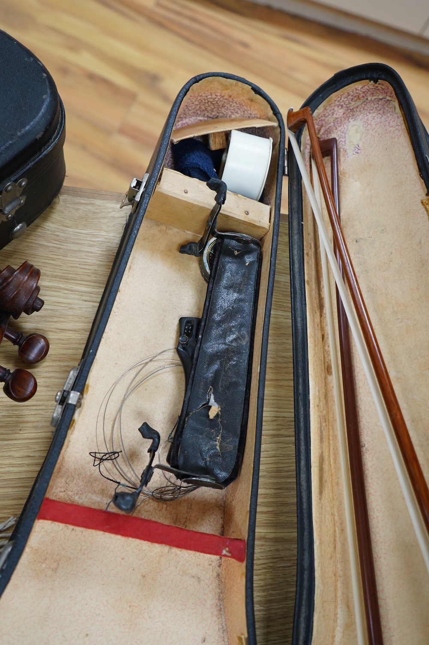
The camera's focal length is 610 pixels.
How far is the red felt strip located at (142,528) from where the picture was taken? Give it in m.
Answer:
0.484 metres or so.
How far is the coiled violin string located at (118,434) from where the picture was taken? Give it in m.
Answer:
0.556 metres or so.
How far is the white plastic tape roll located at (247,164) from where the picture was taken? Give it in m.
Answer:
0.633 metres or so.
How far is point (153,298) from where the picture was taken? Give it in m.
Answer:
0.616 metres or so.
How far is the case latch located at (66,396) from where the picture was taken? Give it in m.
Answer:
0.495 metres or so.
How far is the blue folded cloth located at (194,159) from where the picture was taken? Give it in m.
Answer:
0.635 metres or so.
